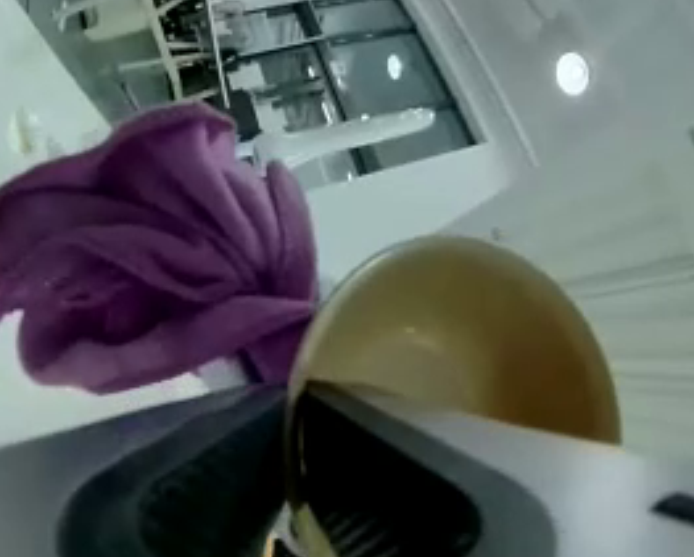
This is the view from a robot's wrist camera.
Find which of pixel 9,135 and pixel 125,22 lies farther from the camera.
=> Pixel 125,22.
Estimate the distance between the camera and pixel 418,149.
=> About 5.13 m.
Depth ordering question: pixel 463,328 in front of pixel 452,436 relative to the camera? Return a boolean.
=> False
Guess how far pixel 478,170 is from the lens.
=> About 4.69 m.
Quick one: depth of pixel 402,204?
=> About 4.51 m.
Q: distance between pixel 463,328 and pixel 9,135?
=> About 0.35 m.
